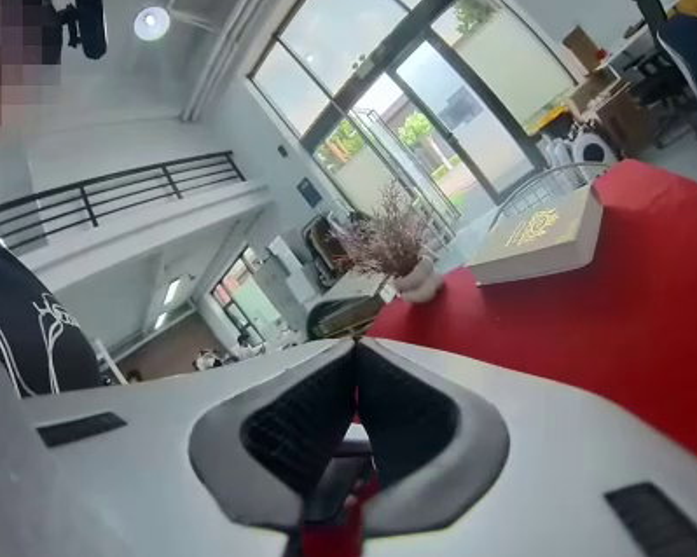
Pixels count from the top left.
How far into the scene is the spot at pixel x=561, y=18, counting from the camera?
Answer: 1434 mm
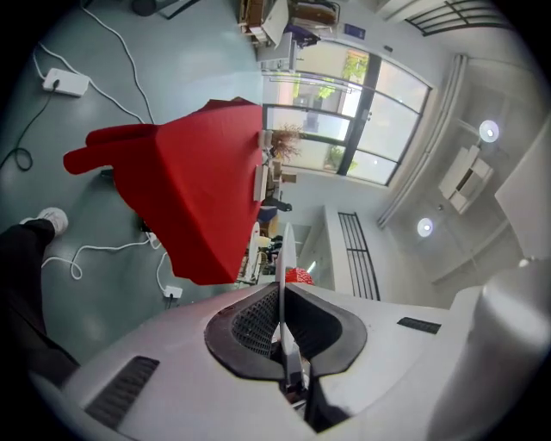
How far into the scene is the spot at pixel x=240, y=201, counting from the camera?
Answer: 599 mm
